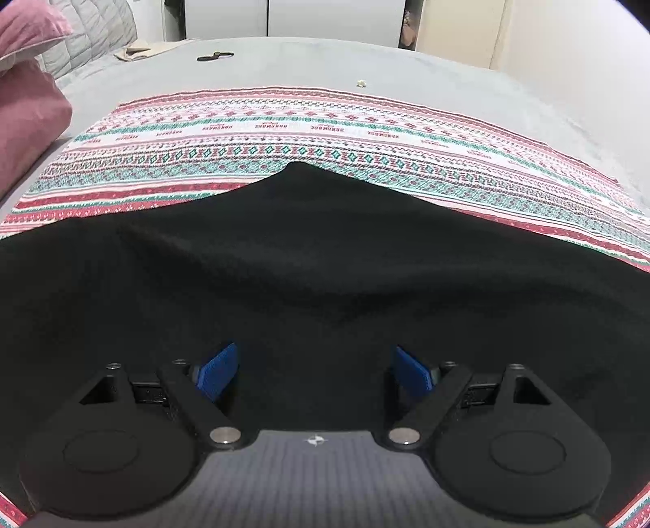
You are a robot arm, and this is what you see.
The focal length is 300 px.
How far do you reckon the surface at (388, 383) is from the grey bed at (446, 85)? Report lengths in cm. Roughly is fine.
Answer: about 78 cm
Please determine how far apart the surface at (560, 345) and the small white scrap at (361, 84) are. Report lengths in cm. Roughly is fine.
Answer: about 55 cm
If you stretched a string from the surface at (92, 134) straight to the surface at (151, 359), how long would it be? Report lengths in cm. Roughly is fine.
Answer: about 43 cm
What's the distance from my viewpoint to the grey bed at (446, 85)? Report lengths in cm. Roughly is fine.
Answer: about 61 cm
